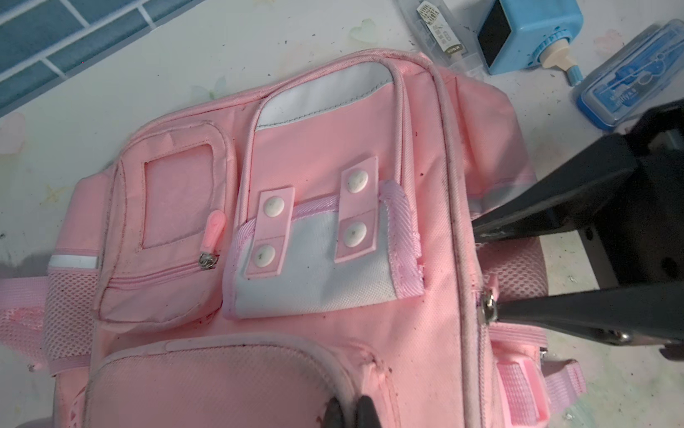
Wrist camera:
1. How distant is the point at <18, 388> from the point at <362, 272>? In cm, please. Leave out the unit.
36.0
2. How far is the point at <283, 235> from the point at <24, 290>? In cm, please. Leave out the unit.
24.3
3. farther from camera: the point at <640, 100> or the point at <24, 290>?
point at <640, 100>
4. From where the camera sits, does the point at <324, 326> lie nearer than the point at <283, 235>? Reply YES or NO.
YES
5. Depth reading at the point at <362, 272>? In cm, please. Leave out the unit.
15.1
6. Camera-to-point at <534, 46> range? In cm, please. Leave out the unit.
31.2
7. Give an estimate of the distance between the point at <324, 326> and the point at <640, 100>. In cm, please. Leave out the unit.
41.4
8. Is the gap between the camera and the point at <18, 388> smaller than 14 centimetres? Reply YES or NO.
NO
